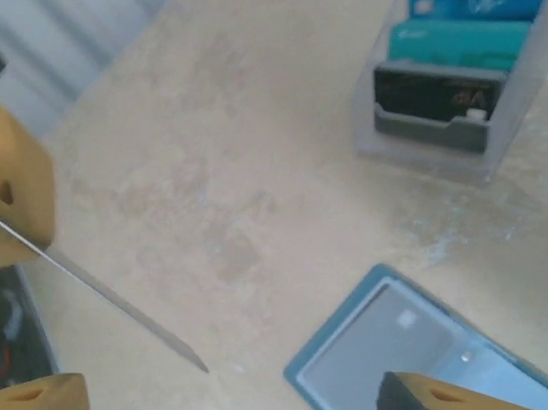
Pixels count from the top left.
1. If the dark grey VIP card at pixel column 435, row 92 swapped spots with whatever lies at the centre of the frame, would the dark grey VIP card at pixel column 435, row 92 head right or left?
A: left
B: right
A
2. If this photo were printed and then turned round through a full circle, which side would the dark grey VIP card at pixel column 435, row 92 be on, left or right?
A: right
B: left
A
3. In normalised coordinates running from -1 at the left edge to +1 at the right edge, is the credit card at pixel column 483, row 45's horizontal coordinate negative or positive?
A: negative
B: positive
B
4. Starting at the middle of the photo, does the path to the credit card at pixel column 483, row 45 head away from or towards the left border?
A: away from
B: towards
A
